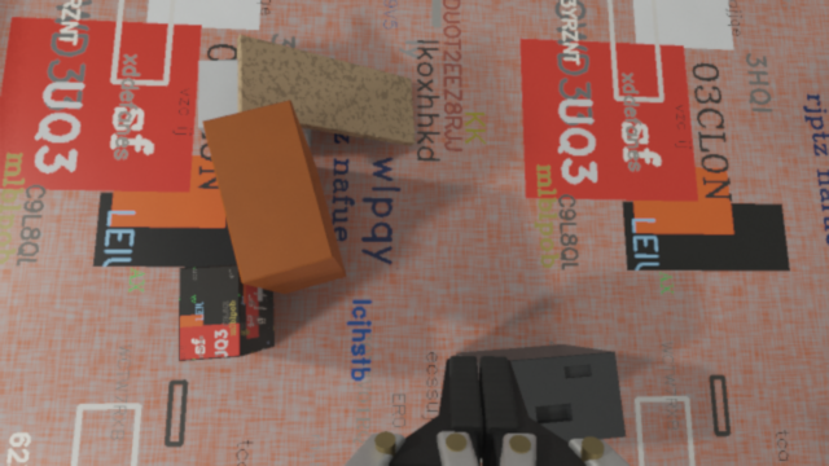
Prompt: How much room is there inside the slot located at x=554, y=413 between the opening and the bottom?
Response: 0.8 centimetres.

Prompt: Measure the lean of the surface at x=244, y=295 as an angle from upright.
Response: 2 degrees.

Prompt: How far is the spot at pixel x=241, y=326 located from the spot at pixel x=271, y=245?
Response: 5.0 centimetres.

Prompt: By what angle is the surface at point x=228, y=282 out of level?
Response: 0 degrees.

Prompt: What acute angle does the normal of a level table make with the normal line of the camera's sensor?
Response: 10 degrees.

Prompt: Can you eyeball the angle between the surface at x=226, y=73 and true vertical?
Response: 90 degrees.

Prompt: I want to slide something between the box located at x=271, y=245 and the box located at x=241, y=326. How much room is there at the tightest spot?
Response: 0.5 centimetres.

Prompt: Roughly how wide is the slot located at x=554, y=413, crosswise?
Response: 0.9 centimetres.

